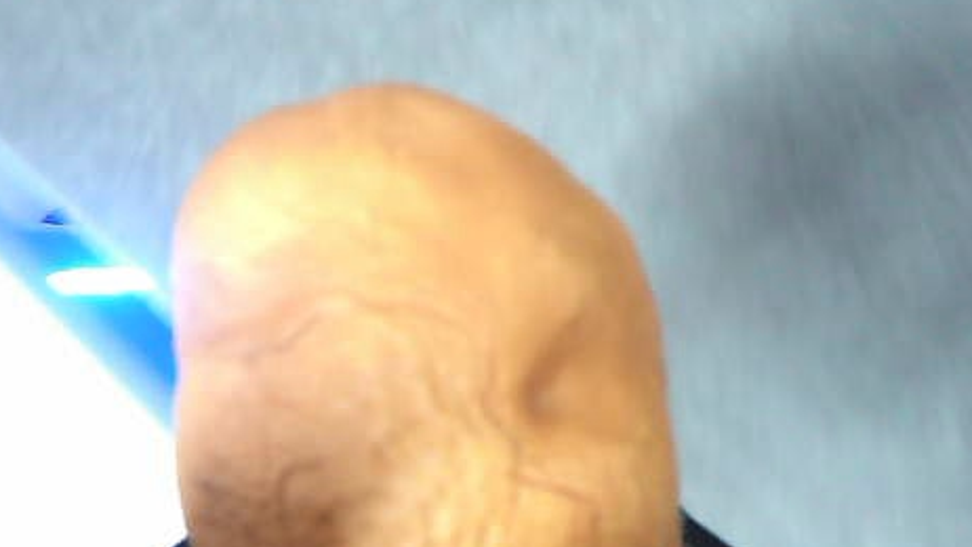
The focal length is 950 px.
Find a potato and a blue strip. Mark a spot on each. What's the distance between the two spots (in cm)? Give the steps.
Potato: pixel (428, 508), depth ≈ 8.2 cm
Blue strip: pixel (32, 194), depth ≈ 26.2 cm
Difference in the image plane ≈ 12.8 cm
Depth difference = 26.2 - 8.2 = 18.0 cm
Straight-line distance = √(difference in the image plane² + depth difference²) = √(12.8² + 18.0²) = 22.1 cm
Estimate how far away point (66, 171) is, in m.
0.26
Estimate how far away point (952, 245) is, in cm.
23.2
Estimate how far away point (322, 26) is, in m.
0.24
